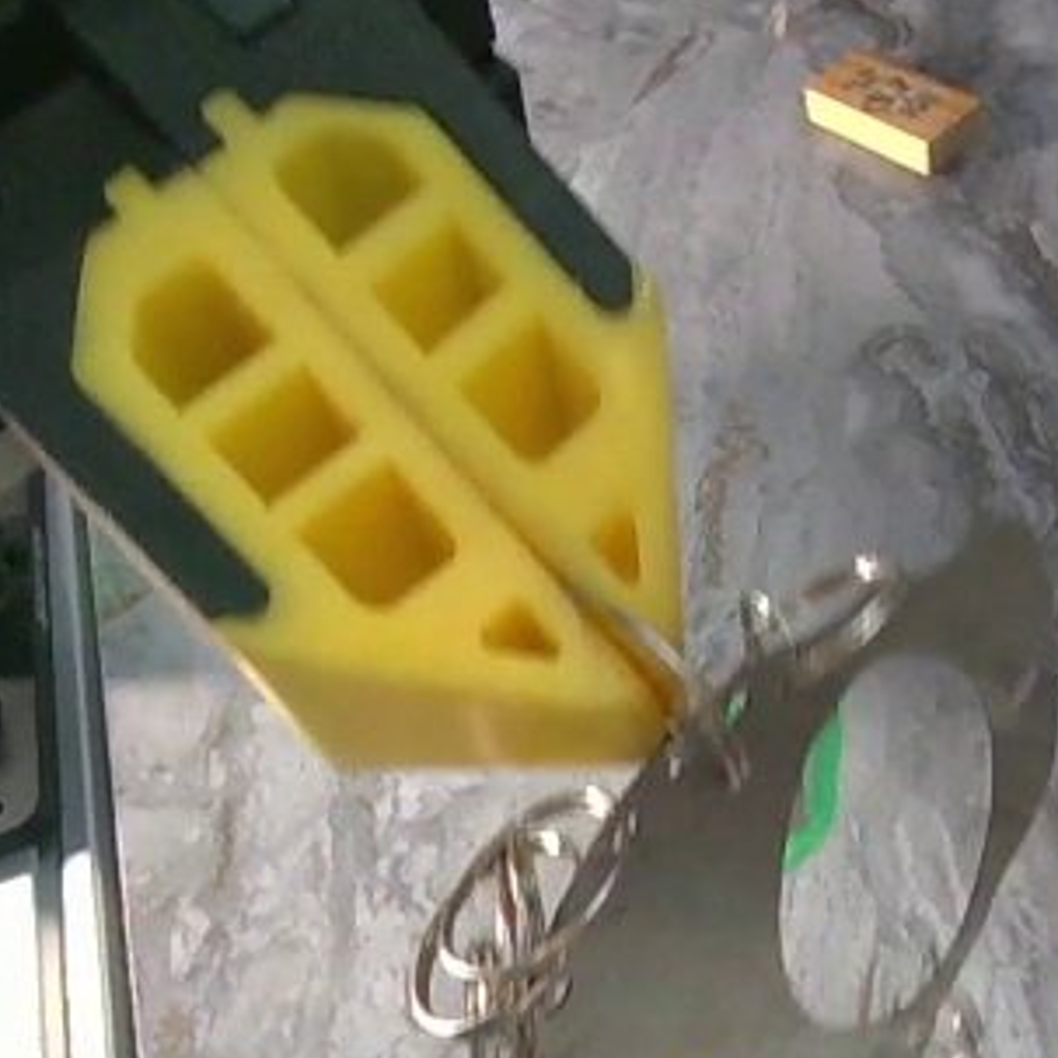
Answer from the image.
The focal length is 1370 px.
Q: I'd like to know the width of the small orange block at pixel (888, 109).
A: My estimate is 3.4 centimetres.
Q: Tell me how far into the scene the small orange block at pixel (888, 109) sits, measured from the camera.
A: Maybe 48.3 centimetres.
